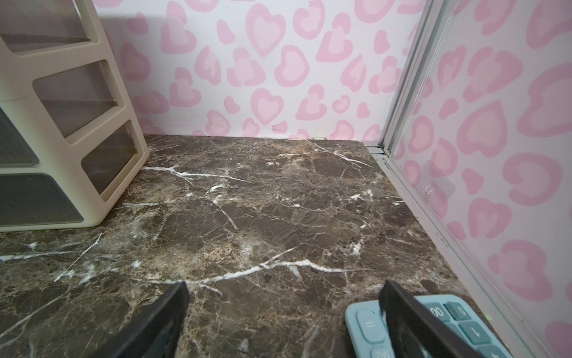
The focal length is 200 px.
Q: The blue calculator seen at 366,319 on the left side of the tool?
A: no
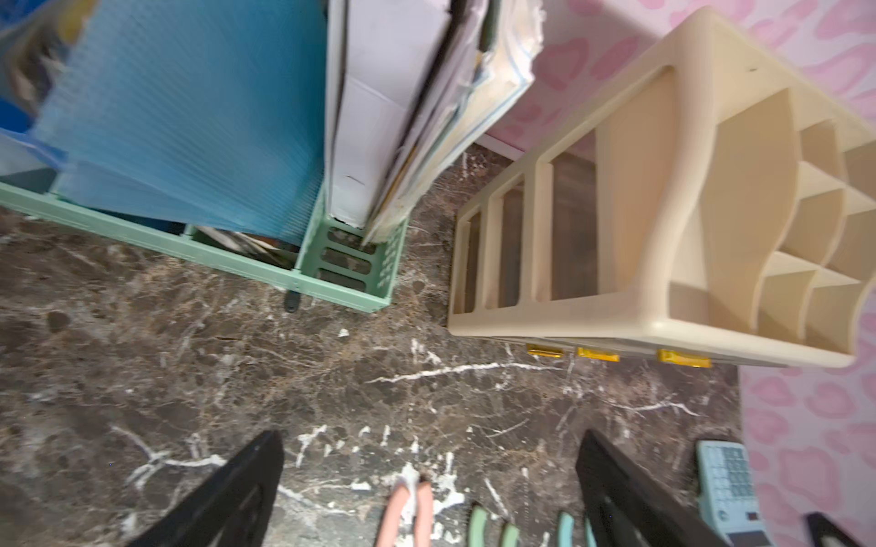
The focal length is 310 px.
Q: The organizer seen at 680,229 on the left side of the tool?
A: no
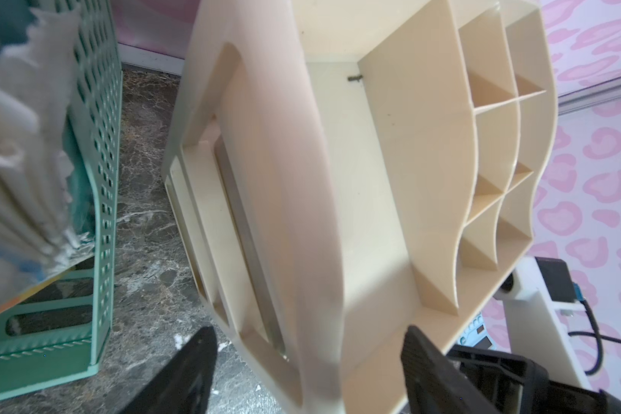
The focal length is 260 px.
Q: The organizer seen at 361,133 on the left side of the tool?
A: no
